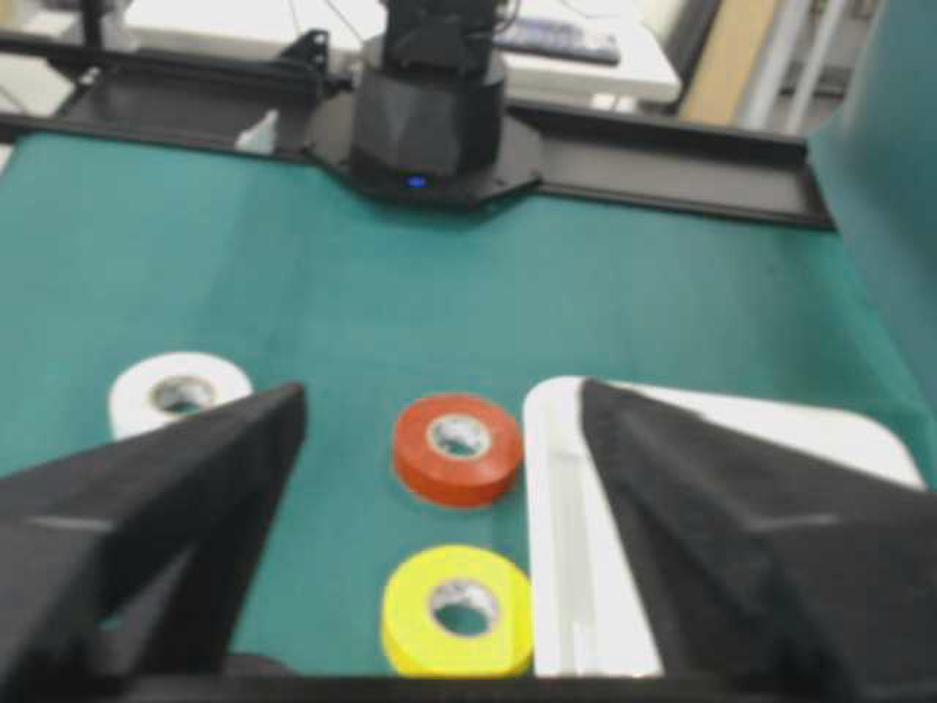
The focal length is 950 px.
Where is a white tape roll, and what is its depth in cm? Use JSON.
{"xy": [180, 384], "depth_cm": 53.1}
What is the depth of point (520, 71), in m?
1.098
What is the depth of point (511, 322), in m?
0.645
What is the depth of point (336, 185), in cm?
75.9
